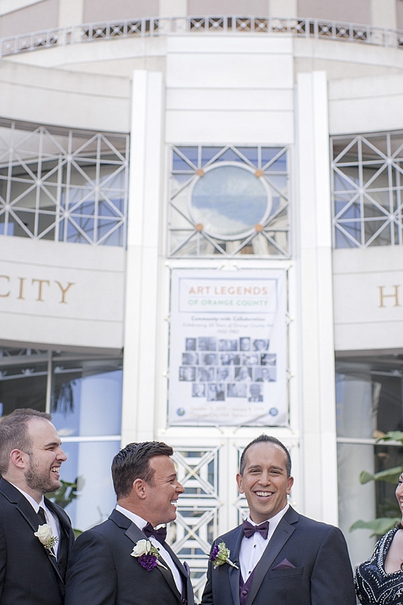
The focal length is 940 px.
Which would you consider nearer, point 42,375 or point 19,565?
point 19,565

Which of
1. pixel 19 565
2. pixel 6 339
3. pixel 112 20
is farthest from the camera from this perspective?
pixel 112 20

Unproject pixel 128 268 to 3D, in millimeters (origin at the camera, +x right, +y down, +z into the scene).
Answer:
(-1142, -531, 14716)

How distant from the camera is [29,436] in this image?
3953mm

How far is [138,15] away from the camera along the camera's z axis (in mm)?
19341

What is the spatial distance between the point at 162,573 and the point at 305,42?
1483 cm

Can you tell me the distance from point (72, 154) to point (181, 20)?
4.92m

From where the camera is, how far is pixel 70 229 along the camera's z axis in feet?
51.2

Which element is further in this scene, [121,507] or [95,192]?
[95,192]

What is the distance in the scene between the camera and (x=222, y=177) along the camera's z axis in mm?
15323

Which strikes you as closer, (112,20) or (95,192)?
(95,192)

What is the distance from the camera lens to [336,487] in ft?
45.1

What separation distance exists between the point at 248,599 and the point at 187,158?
12105 mm

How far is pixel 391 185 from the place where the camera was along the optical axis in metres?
16.1

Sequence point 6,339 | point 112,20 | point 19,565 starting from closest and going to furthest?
point 19,565 < point 6,339 < point 112,20

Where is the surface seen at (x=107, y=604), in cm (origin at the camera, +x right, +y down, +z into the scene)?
(-37, 118, 364)

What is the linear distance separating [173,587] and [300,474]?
33.5ft

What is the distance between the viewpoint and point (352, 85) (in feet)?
51.1

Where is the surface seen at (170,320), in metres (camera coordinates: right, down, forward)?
(-0.48, 0.28, 14.50)

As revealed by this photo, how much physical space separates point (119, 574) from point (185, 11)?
1693 centimetres

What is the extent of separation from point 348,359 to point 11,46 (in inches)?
401

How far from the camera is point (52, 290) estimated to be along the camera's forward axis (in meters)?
14.5

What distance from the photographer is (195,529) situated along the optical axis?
44.7 ft
